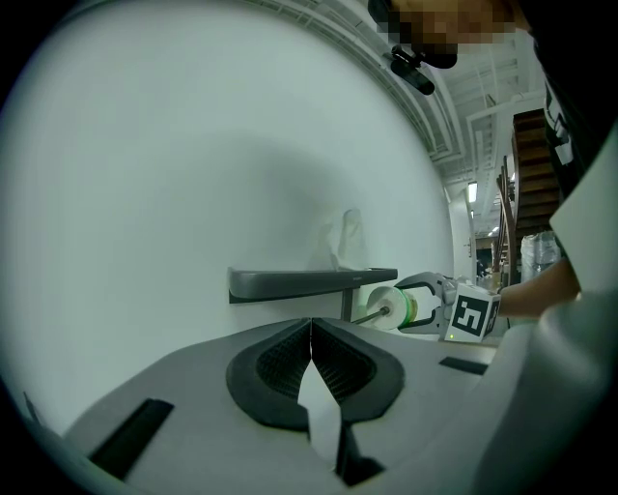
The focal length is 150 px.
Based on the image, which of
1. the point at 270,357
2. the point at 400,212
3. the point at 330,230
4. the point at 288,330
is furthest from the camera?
the point at 400,212

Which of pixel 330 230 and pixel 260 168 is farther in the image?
pixel 330 230

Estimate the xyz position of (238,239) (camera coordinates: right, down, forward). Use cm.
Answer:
(-9.9, -1.1, 19.4)

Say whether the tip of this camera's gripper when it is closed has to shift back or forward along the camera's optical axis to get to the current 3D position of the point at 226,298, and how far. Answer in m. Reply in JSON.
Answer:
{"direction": "forward", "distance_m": 0.069}

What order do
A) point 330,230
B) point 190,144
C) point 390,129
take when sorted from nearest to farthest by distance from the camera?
point 190,144, point 330,230, point 390,129

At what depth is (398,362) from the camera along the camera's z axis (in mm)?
48

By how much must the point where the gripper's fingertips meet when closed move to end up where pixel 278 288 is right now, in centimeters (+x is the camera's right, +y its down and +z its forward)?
(-3.5, -1.7, 1.5)

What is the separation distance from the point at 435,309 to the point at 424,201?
2.843 feet

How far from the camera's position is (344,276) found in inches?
6.77

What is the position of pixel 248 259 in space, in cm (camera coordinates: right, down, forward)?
(-8.7, 1.8, 20.0)

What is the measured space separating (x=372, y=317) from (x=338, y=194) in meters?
0.27

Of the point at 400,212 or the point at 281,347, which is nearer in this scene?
the point at 281,347

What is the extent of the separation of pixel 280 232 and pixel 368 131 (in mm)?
537

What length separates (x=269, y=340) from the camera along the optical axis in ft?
0.23

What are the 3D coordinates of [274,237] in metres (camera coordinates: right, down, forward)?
(-0.054, -0.015, 0.224)

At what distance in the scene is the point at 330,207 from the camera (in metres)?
0.30

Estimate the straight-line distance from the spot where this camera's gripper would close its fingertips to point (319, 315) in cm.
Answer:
17.0

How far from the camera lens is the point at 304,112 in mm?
279

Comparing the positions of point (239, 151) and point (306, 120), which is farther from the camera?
point (306, 120)

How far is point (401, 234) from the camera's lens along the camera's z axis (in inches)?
19.38

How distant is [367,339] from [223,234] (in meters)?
0.20

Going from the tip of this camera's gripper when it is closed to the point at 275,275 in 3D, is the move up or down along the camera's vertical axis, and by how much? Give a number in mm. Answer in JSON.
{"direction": "up", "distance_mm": 29}

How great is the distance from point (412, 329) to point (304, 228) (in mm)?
307

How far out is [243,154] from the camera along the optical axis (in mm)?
201

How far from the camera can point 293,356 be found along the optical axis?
0.08 metres

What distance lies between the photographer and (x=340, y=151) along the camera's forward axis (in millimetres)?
333

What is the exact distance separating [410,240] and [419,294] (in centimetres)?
28.9
